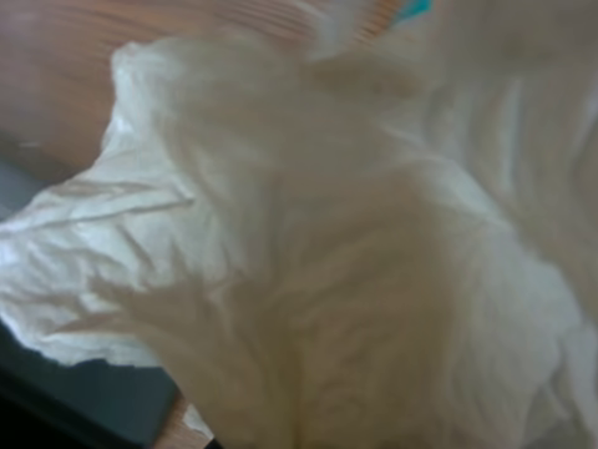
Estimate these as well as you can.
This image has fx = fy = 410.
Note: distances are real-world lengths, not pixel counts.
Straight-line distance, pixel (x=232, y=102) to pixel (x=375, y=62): 8.3 centimetres.
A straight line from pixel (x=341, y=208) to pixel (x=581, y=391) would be 15.3 centimetres long.
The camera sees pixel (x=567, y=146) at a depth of 20.9 centimetres.
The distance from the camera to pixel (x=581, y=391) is 20.5 centimetres.
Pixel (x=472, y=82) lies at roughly 21.6 centimetres from the camera.
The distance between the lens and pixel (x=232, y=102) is 22.6 centimetres.
